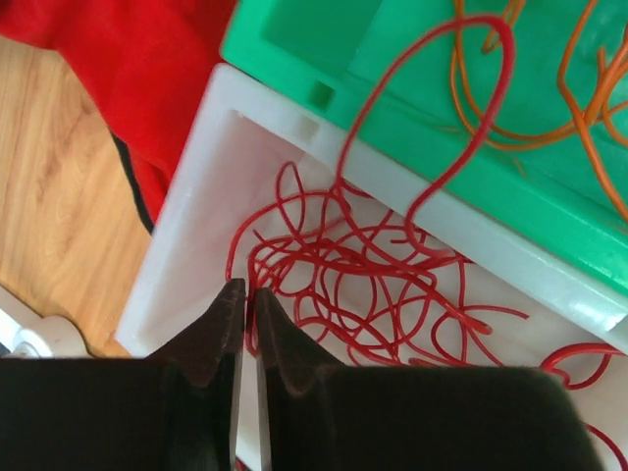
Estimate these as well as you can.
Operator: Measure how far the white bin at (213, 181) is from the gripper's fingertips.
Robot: 41 mm
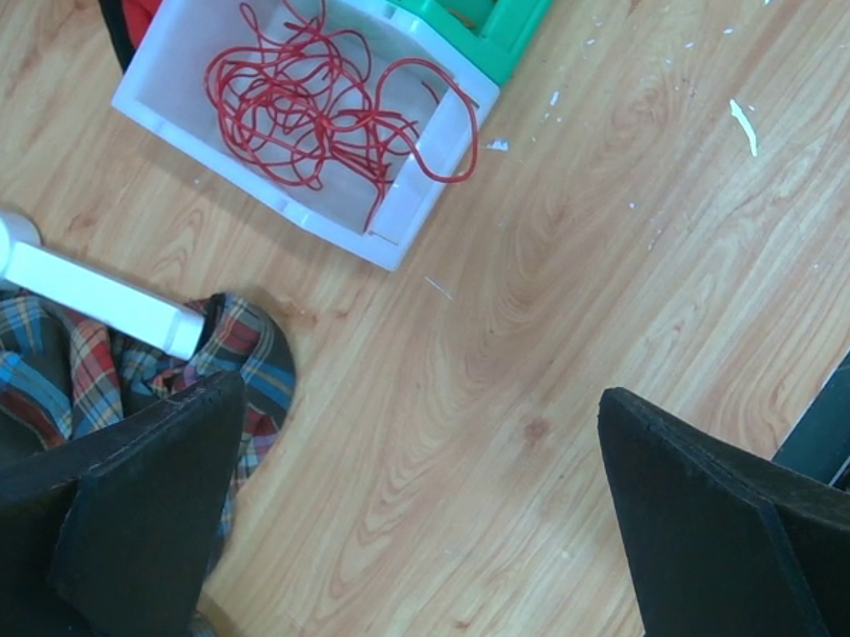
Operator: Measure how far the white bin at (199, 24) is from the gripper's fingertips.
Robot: 303 mm
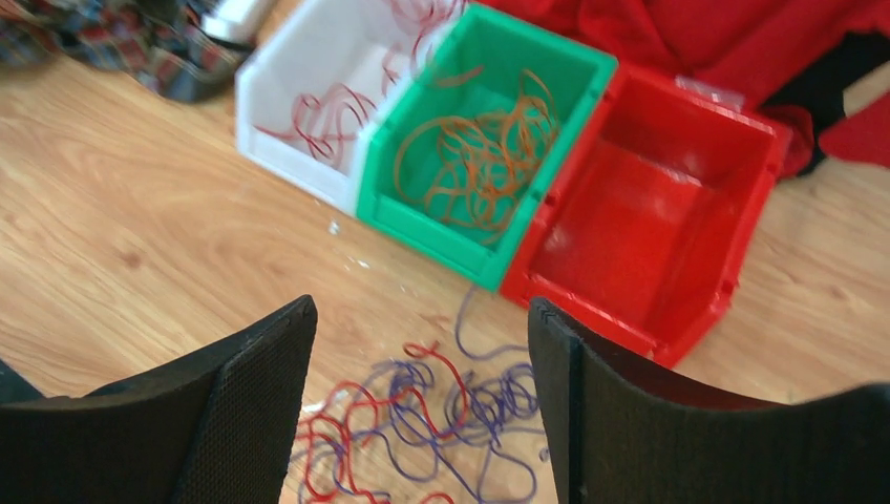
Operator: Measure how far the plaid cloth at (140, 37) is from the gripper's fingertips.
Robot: 449 mm
